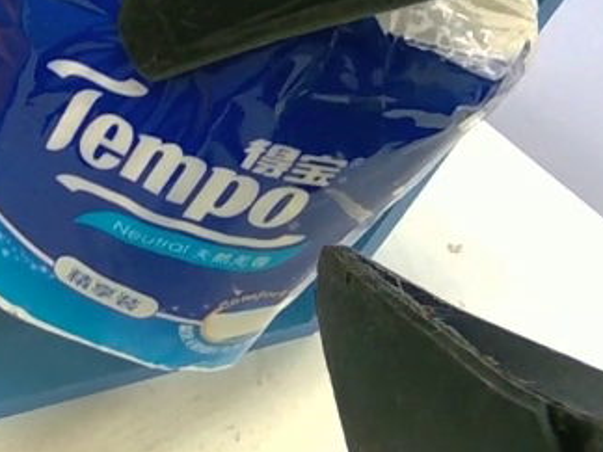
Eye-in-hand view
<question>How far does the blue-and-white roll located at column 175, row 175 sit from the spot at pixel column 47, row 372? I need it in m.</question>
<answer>Somewhere around 0.220m.</answer>
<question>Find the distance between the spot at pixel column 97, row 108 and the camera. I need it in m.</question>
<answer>0.145m.</answer>
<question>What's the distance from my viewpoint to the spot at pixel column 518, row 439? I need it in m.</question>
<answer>Roughly 0.085m.</answer>
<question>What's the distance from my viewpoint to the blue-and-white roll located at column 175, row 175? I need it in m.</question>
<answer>The depth is 0.150m.</answer>
